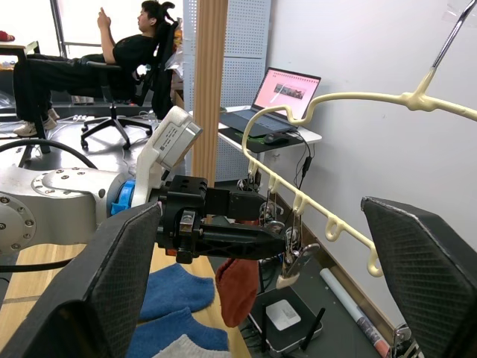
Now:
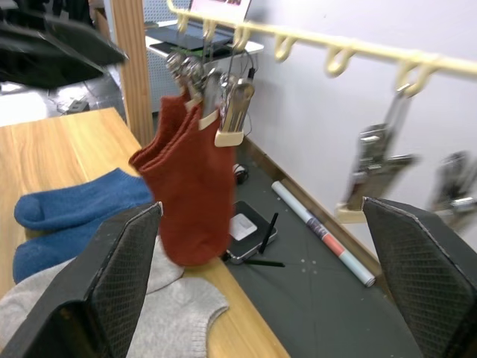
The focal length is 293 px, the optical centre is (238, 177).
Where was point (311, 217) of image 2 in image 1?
[362, 316]
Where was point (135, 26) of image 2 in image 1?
[210, 138]
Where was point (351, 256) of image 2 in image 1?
out of view
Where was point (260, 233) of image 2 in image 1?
[304, 325]
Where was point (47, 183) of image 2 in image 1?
hidden
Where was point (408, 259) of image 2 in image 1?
on the gripper
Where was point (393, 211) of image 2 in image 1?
on the gripper
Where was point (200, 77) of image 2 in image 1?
[266, 230]
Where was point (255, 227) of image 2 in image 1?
[298, 318]
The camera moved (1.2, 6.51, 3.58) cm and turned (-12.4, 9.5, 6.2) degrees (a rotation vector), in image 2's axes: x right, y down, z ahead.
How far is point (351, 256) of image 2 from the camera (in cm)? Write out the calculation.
Same point in image 1: out of view, so can't triangulate
Depth ~ 118.5 cm
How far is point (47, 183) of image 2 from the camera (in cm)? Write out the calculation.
Same point in image 1: hidden, so can't triangulate
Depth ~ 41.9 cm
